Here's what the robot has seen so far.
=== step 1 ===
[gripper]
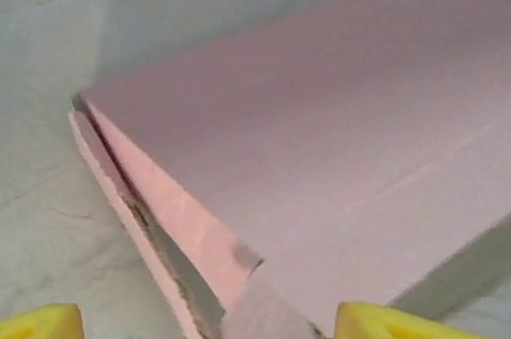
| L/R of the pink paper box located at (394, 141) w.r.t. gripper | right |
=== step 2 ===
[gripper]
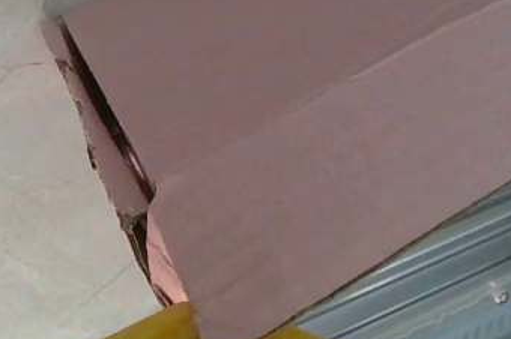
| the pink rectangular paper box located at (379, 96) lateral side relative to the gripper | right |
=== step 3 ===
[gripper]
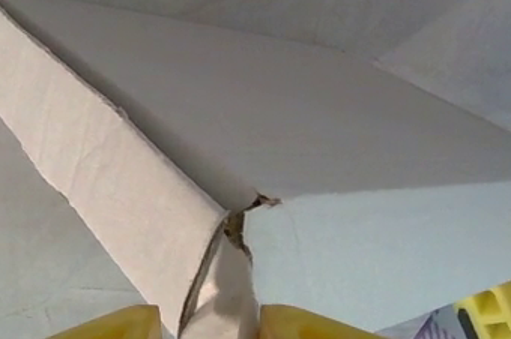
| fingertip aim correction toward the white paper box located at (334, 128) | 3 centimetres right / 0 centimetres up |
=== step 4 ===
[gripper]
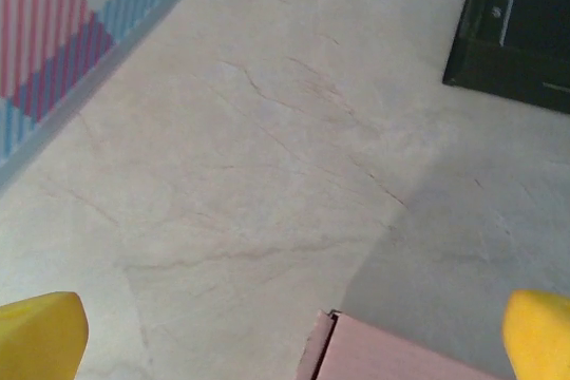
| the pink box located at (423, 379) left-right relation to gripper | right |
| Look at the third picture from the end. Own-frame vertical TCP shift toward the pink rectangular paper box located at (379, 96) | up |
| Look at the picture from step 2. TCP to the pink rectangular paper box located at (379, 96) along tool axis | 2 centimetres |
